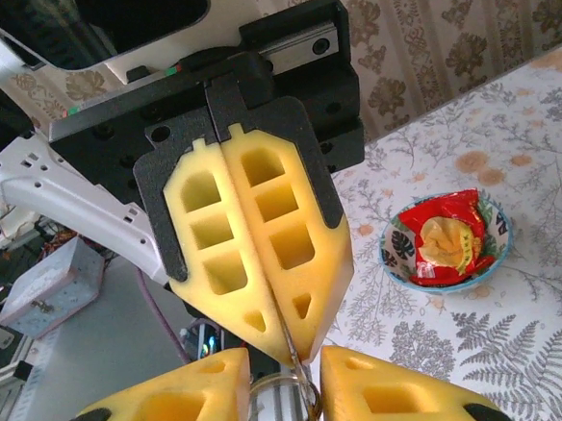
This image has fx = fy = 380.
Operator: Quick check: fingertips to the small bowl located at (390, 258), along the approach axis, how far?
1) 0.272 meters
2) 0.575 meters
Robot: 1)
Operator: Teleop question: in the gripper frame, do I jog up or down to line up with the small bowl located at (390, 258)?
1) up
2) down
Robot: 2)
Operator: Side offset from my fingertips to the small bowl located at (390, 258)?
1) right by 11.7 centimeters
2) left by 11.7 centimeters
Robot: 1)
